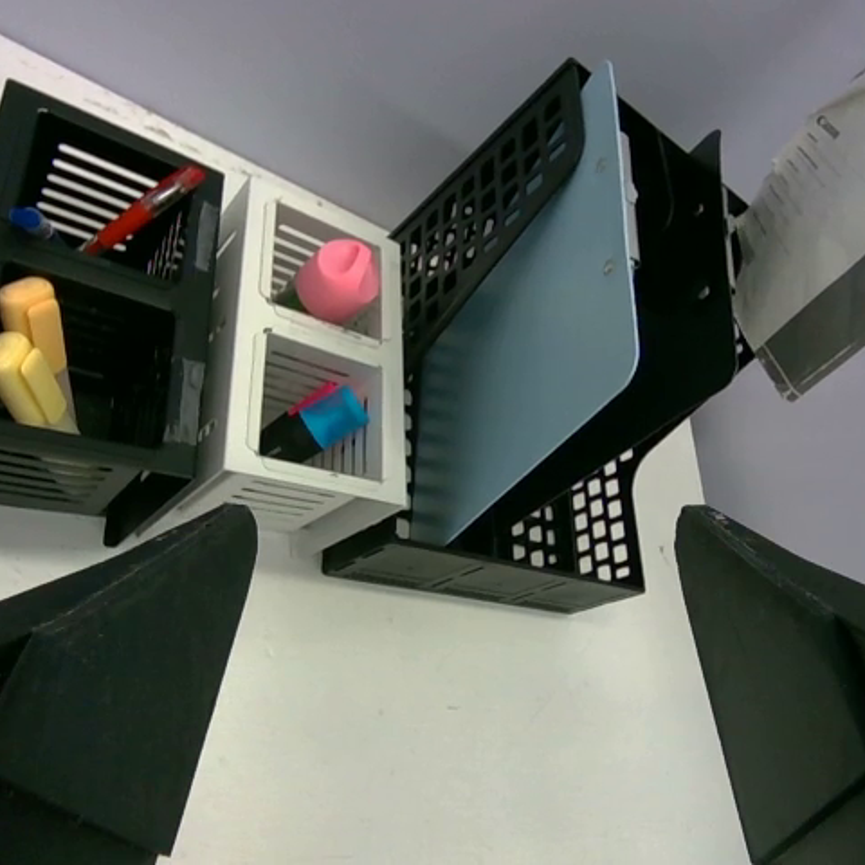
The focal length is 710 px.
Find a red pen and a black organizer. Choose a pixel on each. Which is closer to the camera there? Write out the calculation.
Red pen: at (181, 184), depth ≈ 37.2 cm
Black organizer: at (136, 301), depth ≈ 33.3 cm
Compare the depths: 33.3 < 37.2
Closer: black organizer
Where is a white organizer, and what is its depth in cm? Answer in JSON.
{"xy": [273, 352], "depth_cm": 39.5}
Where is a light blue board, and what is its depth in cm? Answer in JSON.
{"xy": [541, 346], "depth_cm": 39.2}
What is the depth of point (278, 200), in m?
0.415
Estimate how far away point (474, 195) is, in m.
0.462
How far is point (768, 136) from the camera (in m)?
0.591
